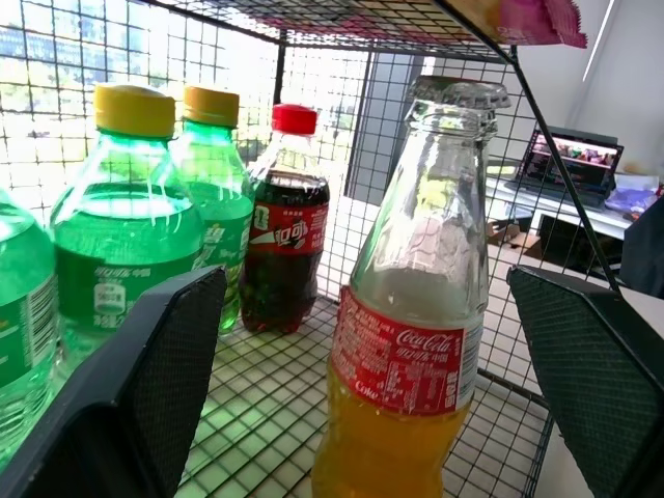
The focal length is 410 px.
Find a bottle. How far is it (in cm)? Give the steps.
Position in the image: (412, 310)
Edge pixels: (348, 282), (487, 302)
Span in pixels = √((487 - 348)² + (302 - 282)²) = 140 px
True span ≈ 5.2 cm
Distance = focal length · true span / span in pixels = 410 · 5.2 / 140 = 15.2 cm
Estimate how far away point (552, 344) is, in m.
0.08
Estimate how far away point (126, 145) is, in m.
0.17
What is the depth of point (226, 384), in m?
0.26
